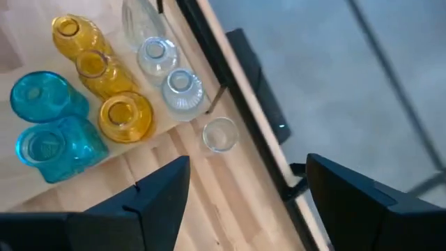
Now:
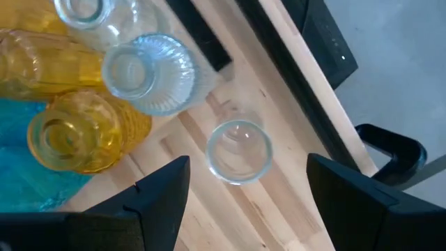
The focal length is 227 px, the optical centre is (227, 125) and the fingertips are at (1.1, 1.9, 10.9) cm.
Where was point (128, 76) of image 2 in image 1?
[179, 82]
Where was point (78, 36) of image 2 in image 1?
[144, 65]
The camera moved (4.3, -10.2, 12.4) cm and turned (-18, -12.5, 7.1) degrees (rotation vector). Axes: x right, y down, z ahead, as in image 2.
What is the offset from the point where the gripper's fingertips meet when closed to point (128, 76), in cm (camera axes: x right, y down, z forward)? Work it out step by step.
Same point in image 1: (179, 82)
Lens distortion: small
With the camera's turn undone = (179, 82) rotated by (18, 12.5, -7.1) degrees = (217, 7)
Shift in x = 217 - 128 = 89 px
Pixels from centre = 217 - 227 = -10 px
Depth = (focal length * move right - pixels from centre * move ahead) / shift = (227 * 4.3 - (-10) * 12.4) / 89 = (976.1 - (-124)) / 89 = 1100.1 / 89 = 12.4 cm
Right of the camera = (x - centre x) * depth / focal length = (128 - 227) * 12.4 / 227 = -5.4 cm
Down from the camera = (y - centre y) * depth / focal length = (76 - 125) * 12.4 / 227 = -2.7 cm
Offset = (right, down, depth) - fingertips = (-5.4, -2.7, 12.4) - (1.1, 1.9, 10.9) = (-6.5, -4.6, 1.5) cm
Is that point where the fingertips would close? no
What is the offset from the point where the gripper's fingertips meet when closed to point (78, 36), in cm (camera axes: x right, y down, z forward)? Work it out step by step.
Same point in image 1: (144, 65)
Lens distortion: small
With the camera's turn undone = (144, 65) rotated by (18, 12.5, -7.1) degrees = (178, -5)
Shift in x = 178 - 78 = 100 px
Pixels from centre = 178 - 227 = -49 px
Depth = (focal length * move right - pixels from centre * move ahead) / shift = (227 * 4.3 - (-49) * 12.4) / 100 = (976.1 - (-607.6)) / 100 = 1583.7 / 100 = 15.8 cm
Right of the camera ≈ -10.5 cm
Down from the camera ≈ -6.3 cm
Offset = (right, down, depth) - fingertips = (-10.5, -6.3, 15.8) - (1.1, 1.9, 10.9) = (-11.6, -8.2, 4.9) cm
Is that point where the fingertips would close? no
